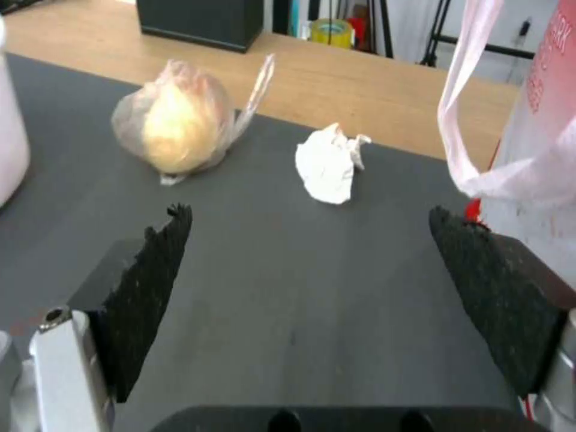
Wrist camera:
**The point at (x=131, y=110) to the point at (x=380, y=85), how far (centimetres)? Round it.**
38 centimetres

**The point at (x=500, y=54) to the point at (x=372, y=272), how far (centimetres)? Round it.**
318 centimetres

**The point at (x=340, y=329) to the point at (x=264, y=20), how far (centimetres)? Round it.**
58 centimetres

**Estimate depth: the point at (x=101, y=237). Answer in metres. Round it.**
0.25 metres

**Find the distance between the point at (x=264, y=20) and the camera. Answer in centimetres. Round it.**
64 centimetres

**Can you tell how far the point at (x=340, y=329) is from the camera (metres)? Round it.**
0.22 metres

